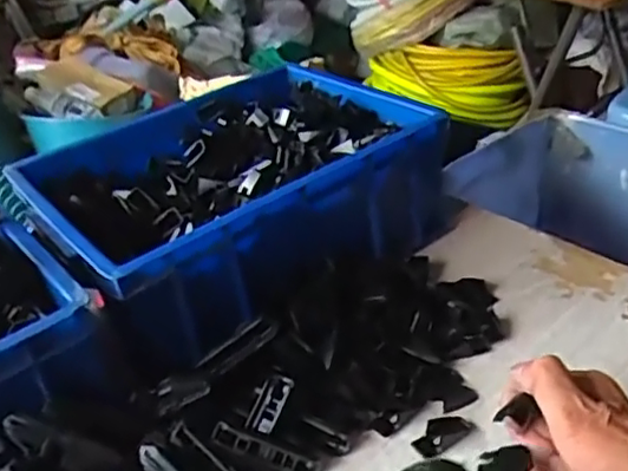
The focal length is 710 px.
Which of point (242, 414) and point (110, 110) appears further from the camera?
point (110, 110)

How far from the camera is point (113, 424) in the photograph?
481 millimetres

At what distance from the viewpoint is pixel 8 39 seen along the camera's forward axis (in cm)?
231.9

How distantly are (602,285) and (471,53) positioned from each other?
1498 millimetres

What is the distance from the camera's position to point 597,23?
1907mm

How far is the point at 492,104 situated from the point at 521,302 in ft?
5.360

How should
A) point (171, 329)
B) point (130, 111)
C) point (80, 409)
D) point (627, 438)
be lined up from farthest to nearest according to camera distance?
1. point (130, 111)
2. point (171, 329)
3. point (80, 409)
4. point (627, 438)

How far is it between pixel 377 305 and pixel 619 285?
211mm

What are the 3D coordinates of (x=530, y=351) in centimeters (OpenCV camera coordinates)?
(16.8, 9.0, 54.4)

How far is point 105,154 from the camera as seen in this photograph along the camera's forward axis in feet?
2.437

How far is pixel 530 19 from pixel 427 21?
29.3 cm

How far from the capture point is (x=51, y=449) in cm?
44.3

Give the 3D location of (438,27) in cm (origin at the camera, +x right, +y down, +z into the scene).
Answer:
(33.3, -55.5, 187.4)

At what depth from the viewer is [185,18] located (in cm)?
214.6

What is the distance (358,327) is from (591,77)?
1828 millimetres

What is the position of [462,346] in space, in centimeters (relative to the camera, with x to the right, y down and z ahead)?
(11.6, 8.7, 55.0)

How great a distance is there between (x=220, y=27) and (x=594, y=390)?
2.065m

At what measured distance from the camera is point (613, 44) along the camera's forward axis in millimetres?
2032

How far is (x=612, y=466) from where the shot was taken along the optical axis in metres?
0.352

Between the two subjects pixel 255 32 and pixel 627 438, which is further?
pixel 255 32

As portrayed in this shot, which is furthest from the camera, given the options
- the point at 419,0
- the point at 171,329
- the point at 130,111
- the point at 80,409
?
the point at 419,0

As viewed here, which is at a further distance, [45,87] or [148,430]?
[45,87]

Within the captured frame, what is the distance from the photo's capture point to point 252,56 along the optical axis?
92.64 inches
